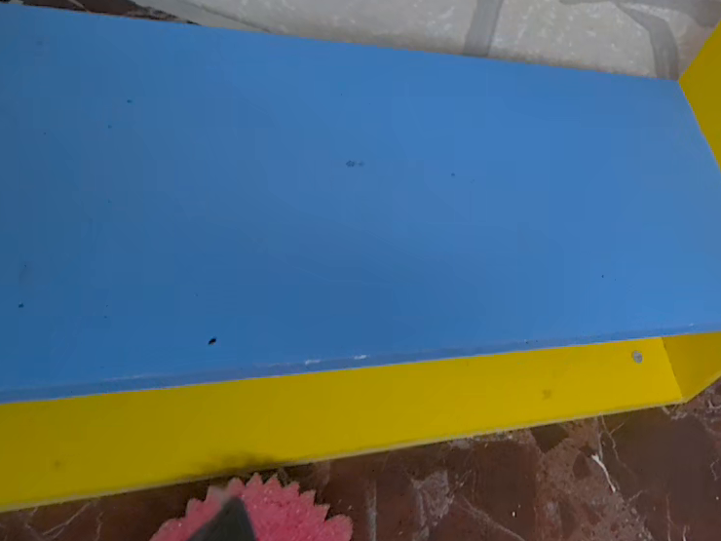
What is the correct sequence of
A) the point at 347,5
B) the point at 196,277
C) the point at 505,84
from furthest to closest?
the point at 347,5 → the point at 505,84 → the point at 196,277

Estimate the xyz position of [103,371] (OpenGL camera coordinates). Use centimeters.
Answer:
(-9.7, -3.5, -31.0)

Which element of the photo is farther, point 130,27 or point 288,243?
point 130,27

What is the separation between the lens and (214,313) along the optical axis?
327 millimetres

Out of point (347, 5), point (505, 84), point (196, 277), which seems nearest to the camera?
point (196, 277)

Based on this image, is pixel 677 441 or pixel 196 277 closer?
pixel 196 277

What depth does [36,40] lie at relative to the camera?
1.261 ft

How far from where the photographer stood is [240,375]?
32.4 cm

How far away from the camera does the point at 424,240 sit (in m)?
0.362

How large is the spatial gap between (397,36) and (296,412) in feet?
1.102

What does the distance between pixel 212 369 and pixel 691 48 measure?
0.476 m

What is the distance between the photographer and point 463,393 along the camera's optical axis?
0.469 meters

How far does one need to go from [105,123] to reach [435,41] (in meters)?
0.332

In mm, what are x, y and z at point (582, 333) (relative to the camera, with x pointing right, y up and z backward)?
(121, -34, -349)

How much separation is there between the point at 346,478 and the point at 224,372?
0.157 meters

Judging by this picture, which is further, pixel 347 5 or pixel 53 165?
pixel 347 5

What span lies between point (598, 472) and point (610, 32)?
0.352 meters

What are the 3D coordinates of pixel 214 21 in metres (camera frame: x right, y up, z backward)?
(-0.126, 0.212, -0.630)

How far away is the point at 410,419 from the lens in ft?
1.498

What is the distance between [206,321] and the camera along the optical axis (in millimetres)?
325

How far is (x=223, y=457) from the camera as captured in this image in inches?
17.02

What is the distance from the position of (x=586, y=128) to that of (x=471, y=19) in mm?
200

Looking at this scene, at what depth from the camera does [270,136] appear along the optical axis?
37.8cm
